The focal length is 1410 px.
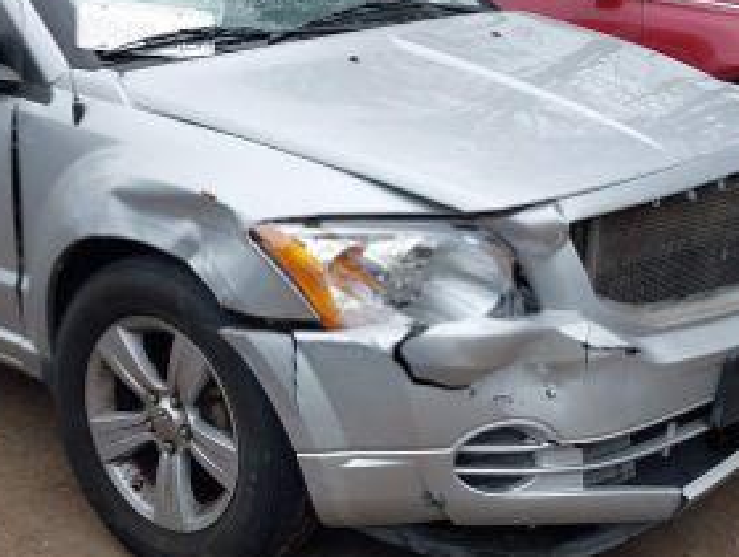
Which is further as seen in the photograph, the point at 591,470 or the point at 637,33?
the point at 637,33

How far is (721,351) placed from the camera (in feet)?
10.7

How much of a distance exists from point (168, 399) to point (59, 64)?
95 cm

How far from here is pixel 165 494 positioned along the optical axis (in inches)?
136

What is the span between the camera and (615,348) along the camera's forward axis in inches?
120

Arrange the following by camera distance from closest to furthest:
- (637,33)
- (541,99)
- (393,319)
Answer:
(393,319), (541,99), (637,33)

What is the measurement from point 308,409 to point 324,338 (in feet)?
0.55

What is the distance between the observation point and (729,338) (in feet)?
10.8

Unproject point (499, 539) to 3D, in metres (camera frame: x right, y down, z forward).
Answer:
(0.29, 0.60, 3.31)

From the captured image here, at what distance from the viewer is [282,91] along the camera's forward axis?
11.5 feet

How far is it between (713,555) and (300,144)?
1.49m

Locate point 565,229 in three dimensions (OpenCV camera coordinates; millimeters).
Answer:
(411, -104, 3053)

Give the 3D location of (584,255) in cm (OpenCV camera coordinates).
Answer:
(46, -5, 313)

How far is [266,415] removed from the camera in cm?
313

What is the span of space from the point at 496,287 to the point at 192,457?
0.88m

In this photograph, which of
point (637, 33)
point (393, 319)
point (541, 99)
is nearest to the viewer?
point (393, 319)

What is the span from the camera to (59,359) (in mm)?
3600

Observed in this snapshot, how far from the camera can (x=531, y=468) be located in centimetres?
306

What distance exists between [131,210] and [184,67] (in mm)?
499

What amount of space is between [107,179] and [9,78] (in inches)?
20.6

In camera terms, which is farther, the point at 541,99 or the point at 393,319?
the point at 541,99

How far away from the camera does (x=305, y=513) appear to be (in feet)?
10.7
